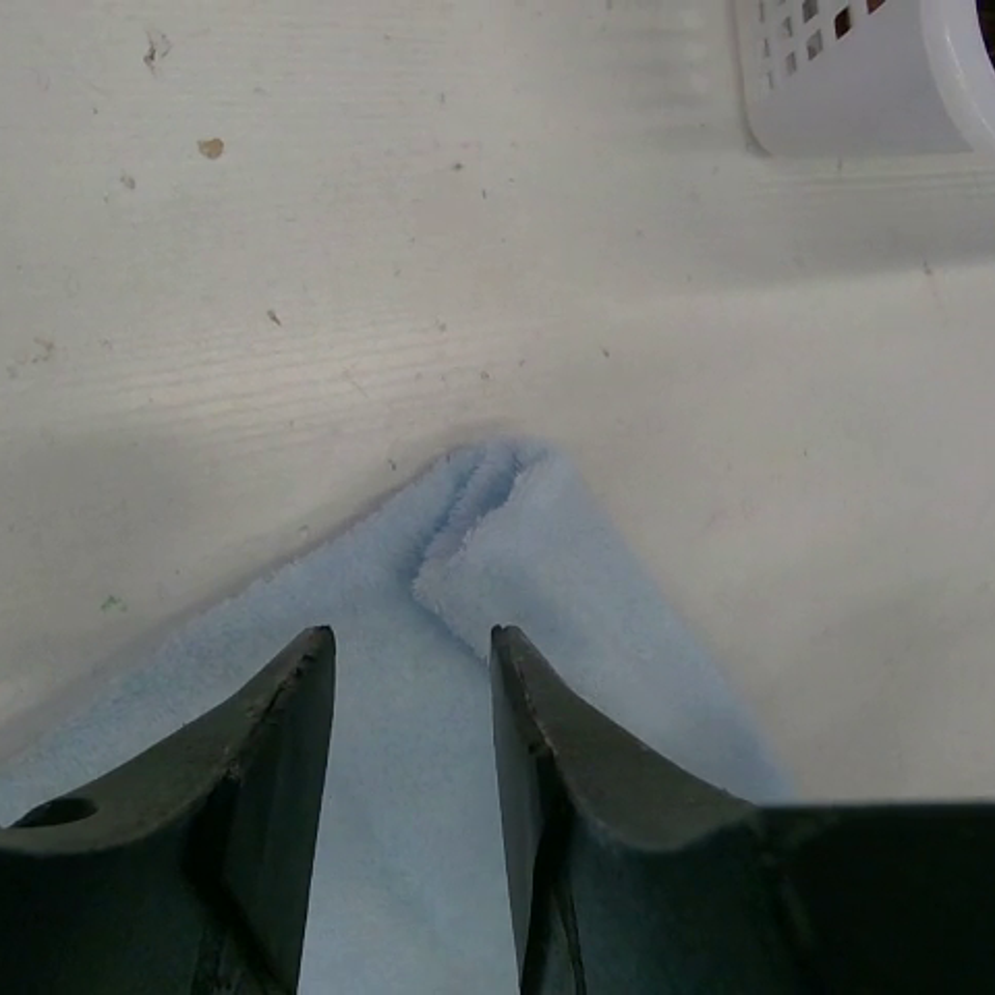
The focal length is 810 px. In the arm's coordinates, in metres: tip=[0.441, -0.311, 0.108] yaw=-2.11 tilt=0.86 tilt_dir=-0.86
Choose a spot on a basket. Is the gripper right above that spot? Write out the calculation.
Basket: at (848, 77)
Spot straight below the gripper: (315, 576)
Gap right in the image: about 0.134 m
Gap up in the image: about 0.141 m
Image right, in the arm's axes = (cos(yaw), sin(yaw)) = (cos(-2.11), sin(-2.11)) = (-0.513, -0.858)
Image up, in the arm's axes = (-sin(yaw), cos(yaw)) = (0.858, -0.513)
Move = gap right * image right + gap up * image up = 0.134 * (-0.513, -0.858) + 0.141 * (0.858, -0.513) = (0.052, -0.187) m
Goal = tip + move = (0.441, -0.311) + (0.052, -0.187) = (0.493, -0.498) m
Length of the move = sqrt(0.052^2 + (-0.187)^2) = 0.194 m
Lined up (within 0.02 m)? 0.194 >= 0.02, so no
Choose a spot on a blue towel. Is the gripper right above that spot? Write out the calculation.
Blue towel: at (498, 537)
Spot straight below the gripper: (315, 576)
Gap right in the image: about 0.054 m
Gap up in the image: about 0.011 m
Image right, in the arm's axes = (cos(yaw), sin(yaw)) = (cos(-2.11), sin(-2.11)) = (-0.513, -0.858)
Image up, in the arm's axes = (-sin(yaw), cos(yaw)) = (0.858, -0.513)
Move = gap right * image right + gap up * image up = 0.054 * (-0.513, -0.858) + 0.011 * (0.858, -0.513) = (-0.018, -0.052) m
Goal = tip + move = (0.441, -0.311) + (-0.018, -0.052) = (0.423, -0.363) m
Length of the move = sqrt((-0.018)^2 + (-0.052)^2) = 0.055 m
Lined up (within 0.02 m)? 0.055 >= 0.02, so no
